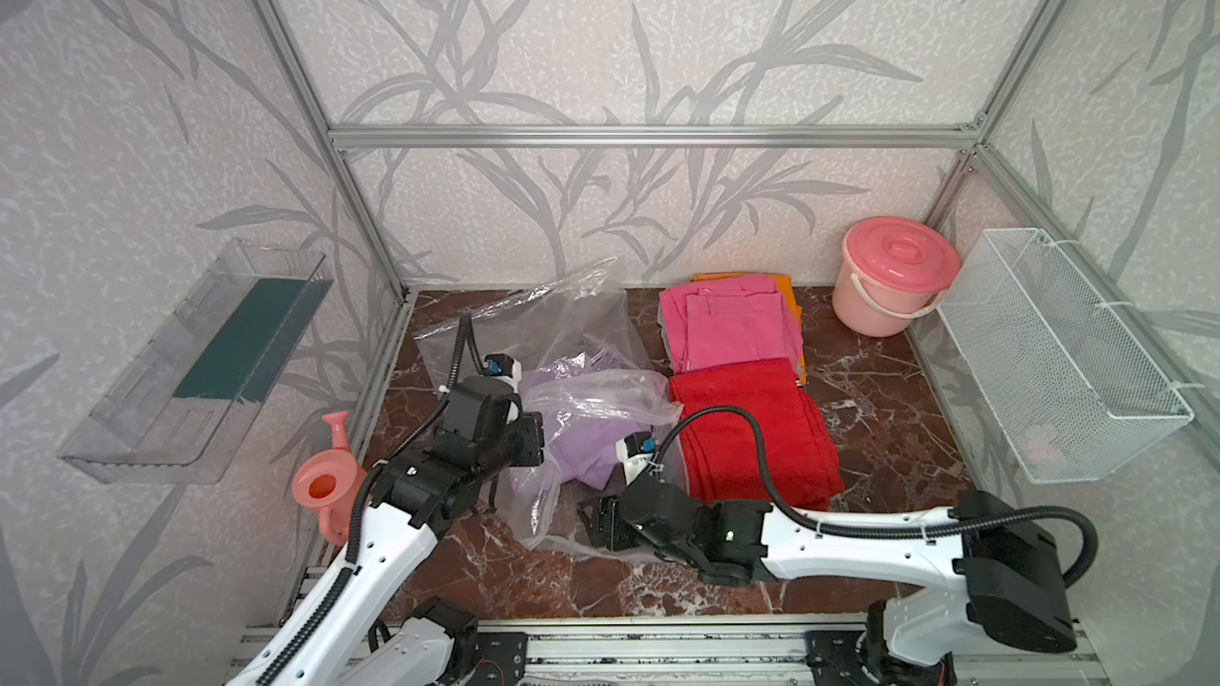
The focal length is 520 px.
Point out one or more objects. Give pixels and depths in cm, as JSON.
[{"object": "orange folded trousers", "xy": [790, 298], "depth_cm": 114.6}, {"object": "pink lidded bucket", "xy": [877, 296], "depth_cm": 102.6}]
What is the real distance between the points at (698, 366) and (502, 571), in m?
0.495
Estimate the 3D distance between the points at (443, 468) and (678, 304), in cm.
65.2
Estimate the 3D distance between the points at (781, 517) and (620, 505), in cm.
17.4
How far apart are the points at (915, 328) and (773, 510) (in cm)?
86.4
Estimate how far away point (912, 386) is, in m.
1.064
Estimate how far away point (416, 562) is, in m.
0.493
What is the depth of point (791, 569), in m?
0.527
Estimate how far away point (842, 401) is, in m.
1.036
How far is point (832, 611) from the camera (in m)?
0.802
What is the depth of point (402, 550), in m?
0.465
